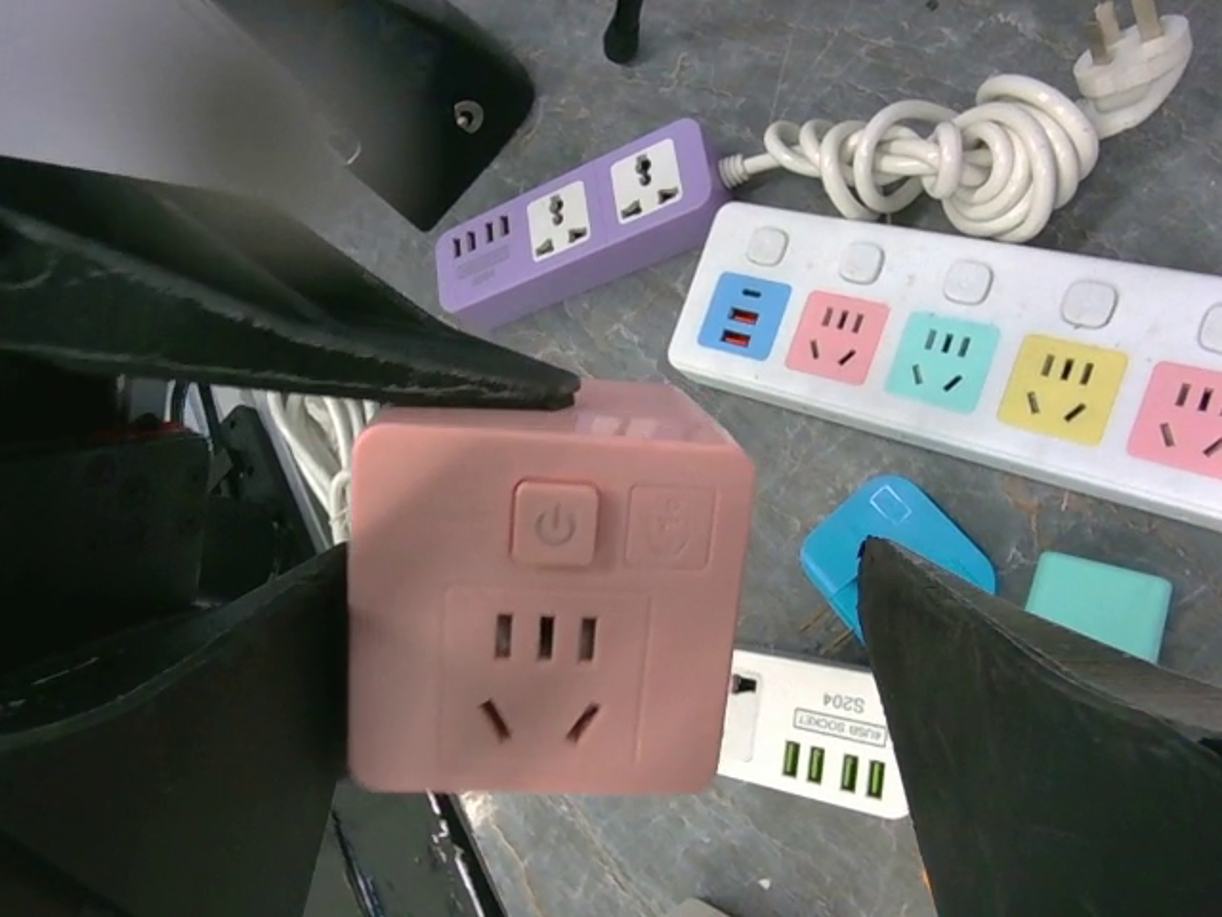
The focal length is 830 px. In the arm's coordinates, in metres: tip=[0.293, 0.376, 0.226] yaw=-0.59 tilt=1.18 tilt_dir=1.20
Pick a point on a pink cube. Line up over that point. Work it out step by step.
Pink cube: at (550, 524)
Going straight down, the gripper lands at: (616, 556)
Offset right in the image ≈ 0.006 m (measured parallel to the ground, though from here the point appears left of the landing spot)
Offset up in the image ≈ 0.000 m
Image right, in the arm's axes = (cos(yaw), sin(yaw)) = (cos(-0.59), sin(-0.59)) = (0.831, -0.556)
Image up, in the arm's axes = (-sin(yaw), cos(yaw)) = (0.556, 0.831)
Move = offset right × image right + offset up × image up = 0.006 × (0.831, -0.556) + 0.000 × (0.556, 0.831) = (0.005, -0.003) m
Goal = tip + move = (0.293, 0.376) + (0.005, -0.003) = (0.298, 0.373) m
Length of the move = √(0.005² + (-0.003)²) = 0.006 m
Lined up before the move (within 0.02 m)? 0.006 < 0.02, so yes
